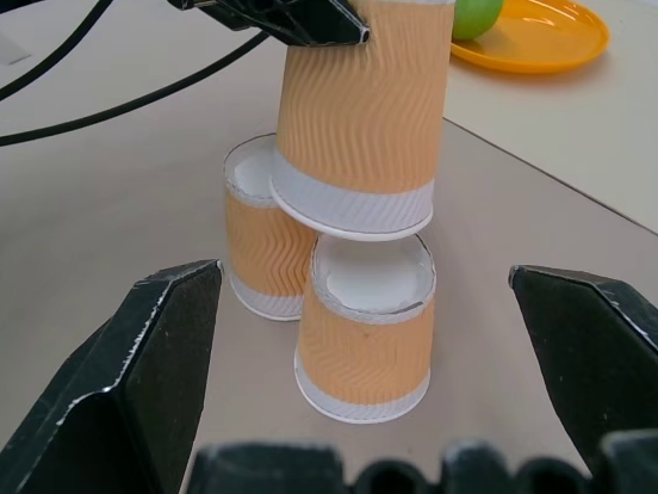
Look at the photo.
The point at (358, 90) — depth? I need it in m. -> 0.164 m
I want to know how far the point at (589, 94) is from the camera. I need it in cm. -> 45.0 cm
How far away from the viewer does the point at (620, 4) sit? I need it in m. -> 0.591 m
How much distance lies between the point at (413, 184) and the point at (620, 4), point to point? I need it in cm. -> 60.0 cm
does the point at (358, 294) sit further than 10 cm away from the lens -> Yes
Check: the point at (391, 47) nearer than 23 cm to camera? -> Yes
